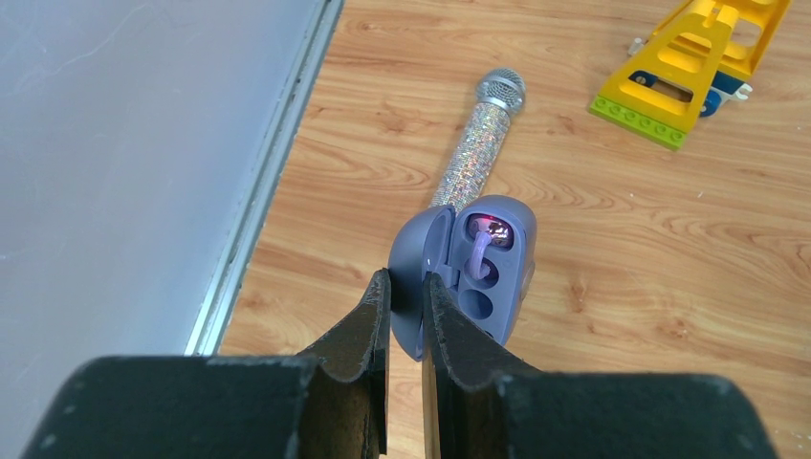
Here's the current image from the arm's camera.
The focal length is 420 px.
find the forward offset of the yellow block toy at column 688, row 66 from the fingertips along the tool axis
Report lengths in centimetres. 25.0 cm
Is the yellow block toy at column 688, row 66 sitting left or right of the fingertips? right
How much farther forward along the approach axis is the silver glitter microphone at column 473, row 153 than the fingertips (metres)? 0.229 m
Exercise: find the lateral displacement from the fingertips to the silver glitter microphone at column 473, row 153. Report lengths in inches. right: 2.3 in
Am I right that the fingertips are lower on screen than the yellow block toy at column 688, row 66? yes
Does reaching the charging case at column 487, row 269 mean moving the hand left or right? right
